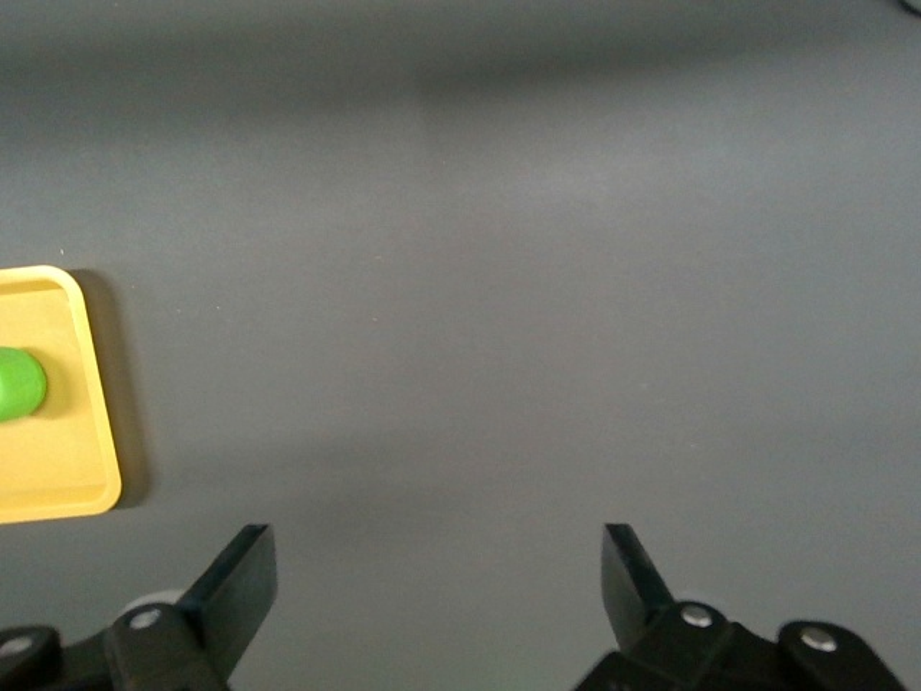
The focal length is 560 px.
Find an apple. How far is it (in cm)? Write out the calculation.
Location: (17, 383)
Edges: (23, 350), (23, 416)
Span in pixels = 416 - 350 = 66 px
Physical span: about 6.8 cm
Distance = focal length * physical span / span in pixels = 560 * 6.8 / 66 = 57.7 cm
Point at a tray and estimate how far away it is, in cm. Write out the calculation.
Location: (91, 375)
Edges: (61, 269), (61, 518)
Span in pixels = 518 - 269 = 249 px
Physical span: about 26.4 cm
Distance = focal length * physical span / span in pixels = 560 * 26.4 / 249 = 59.4 cm
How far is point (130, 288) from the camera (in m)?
0.580
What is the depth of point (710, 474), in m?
0.597
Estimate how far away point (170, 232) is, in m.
0.570
